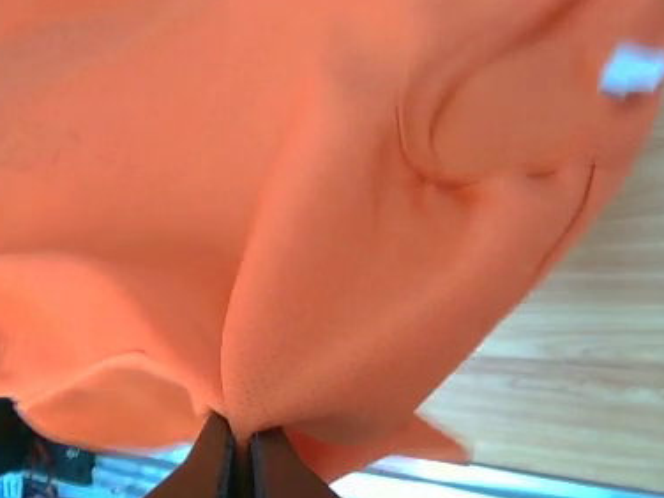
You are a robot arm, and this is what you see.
Depth of the point at (x=500, y=415) from the viewer, in mm? Tell me briefly.
Approximately 422 millimeters.
From this vantage point, how far off is the point at (x=647, y=184), in mm? Tell me briefly.
About 374 millimeters.
please estimate depth for the point at (x=230, y=412)
Use mm. Answer in a sentence.
Its depth is about 125 millimeters.
